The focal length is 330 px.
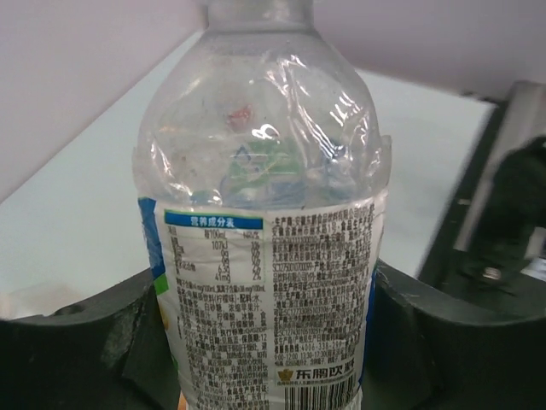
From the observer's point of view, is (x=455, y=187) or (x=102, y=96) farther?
(x=102, y=96)

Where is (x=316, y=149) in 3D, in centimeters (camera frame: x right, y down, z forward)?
(1.0, -1.4, 8.0)

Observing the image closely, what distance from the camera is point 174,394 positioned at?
10.8 centimetres

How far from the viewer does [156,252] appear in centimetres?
8.1

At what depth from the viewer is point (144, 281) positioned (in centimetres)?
9.7

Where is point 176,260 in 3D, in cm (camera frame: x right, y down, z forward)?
(-2.4, 1.3, 8.0)

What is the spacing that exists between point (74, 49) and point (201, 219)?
741 millimetres

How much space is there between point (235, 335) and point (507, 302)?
0.446 meters

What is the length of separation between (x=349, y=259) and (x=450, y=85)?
733mm

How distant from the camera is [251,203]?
7.7 centimetres

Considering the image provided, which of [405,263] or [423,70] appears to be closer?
[405,263]

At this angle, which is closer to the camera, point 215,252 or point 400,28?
point 215,252

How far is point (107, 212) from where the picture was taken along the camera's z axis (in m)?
0.581

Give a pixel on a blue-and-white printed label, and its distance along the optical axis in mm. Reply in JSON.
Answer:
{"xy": [264, 256], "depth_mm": 79}

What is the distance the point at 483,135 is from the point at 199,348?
2.042 feet

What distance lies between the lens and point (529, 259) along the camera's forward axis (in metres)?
0.425

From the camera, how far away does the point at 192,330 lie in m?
0.086

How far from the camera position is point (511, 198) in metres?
0.376
